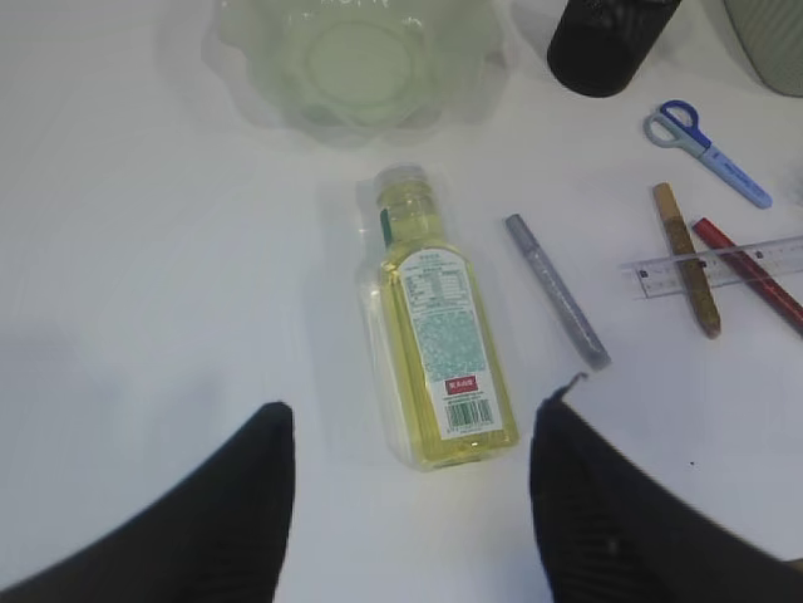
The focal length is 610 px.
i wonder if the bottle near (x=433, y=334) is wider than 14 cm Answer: no
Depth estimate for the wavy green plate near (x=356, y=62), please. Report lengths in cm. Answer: 52.7 cm
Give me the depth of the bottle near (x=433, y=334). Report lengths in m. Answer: 0.369 m
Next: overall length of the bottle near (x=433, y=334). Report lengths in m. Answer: 0.203 m
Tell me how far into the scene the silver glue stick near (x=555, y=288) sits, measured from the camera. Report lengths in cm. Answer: 45.0 cm
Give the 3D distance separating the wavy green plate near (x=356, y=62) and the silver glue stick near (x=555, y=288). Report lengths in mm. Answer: 255 mm
